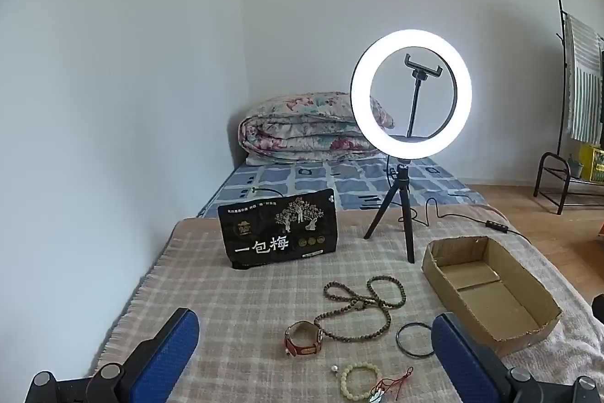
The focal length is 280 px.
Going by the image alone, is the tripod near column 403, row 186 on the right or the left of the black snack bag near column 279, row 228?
right
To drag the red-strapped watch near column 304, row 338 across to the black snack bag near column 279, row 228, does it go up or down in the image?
up
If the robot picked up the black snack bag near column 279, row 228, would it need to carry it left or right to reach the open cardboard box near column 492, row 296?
right
